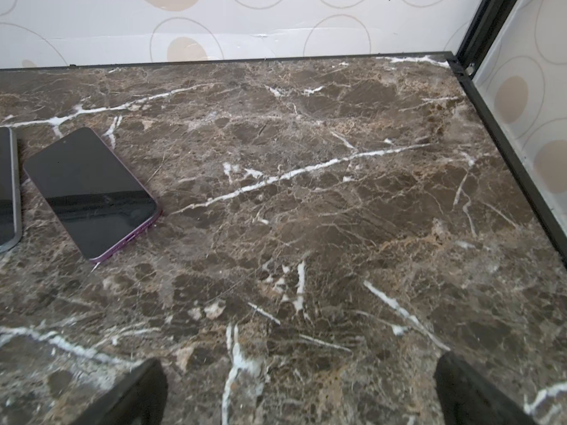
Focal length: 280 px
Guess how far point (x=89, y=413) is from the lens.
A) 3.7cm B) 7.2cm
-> B
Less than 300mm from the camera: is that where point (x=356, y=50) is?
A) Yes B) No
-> B
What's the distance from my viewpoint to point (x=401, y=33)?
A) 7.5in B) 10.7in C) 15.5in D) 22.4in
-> C
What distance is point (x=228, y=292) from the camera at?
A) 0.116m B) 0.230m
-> B
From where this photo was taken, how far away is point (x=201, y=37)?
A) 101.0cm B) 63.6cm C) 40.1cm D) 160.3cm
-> C
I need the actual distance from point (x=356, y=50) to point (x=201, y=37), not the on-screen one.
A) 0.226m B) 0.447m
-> A
